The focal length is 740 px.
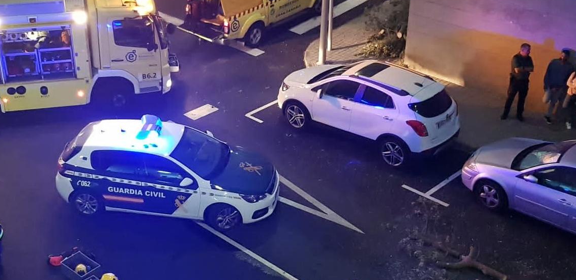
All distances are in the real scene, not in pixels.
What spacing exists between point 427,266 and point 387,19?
923 cm

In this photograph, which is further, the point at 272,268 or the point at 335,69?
the point at 335,69

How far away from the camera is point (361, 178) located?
1388 cm

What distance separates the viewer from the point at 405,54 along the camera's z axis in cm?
1802

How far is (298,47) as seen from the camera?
1915cm

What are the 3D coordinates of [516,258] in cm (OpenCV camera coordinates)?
(364, 190, 1193)

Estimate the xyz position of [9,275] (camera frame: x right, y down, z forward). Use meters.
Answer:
(-4.35, 2.12, 11.38)

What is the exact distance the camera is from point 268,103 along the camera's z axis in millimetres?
16490

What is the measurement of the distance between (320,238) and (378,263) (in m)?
1.08

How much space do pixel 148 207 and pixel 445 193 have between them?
533 cm

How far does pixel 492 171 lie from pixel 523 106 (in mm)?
3613

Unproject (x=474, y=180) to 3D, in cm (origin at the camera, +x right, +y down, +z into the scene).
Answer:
(325, 72, 1303)

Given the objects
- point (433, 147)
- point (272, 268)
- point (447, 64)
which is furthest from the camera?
point (447, 64)

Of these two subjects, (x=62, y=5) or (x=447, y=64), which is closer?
(x=62, y=5)

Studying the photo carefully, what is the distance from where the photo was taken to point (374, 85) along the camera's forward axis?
14111 millimetres

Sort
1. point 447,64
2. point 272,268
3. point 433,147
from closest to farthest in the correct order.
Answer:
1. point 272,268
2. point 433,147
3. point 447,64

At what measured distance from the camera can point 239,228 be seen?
1249 cm

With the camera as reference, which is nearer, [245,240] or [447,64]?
[245,240]

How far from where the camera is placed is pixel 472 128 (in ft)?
50.7

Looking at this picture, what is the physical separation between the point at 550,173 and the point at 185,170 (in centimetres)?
592

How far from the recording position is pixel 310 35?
1977cm

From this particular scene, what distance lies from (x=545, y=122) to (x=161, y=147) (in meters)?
8.29

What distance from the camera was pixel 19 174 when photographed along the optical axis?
545 inches
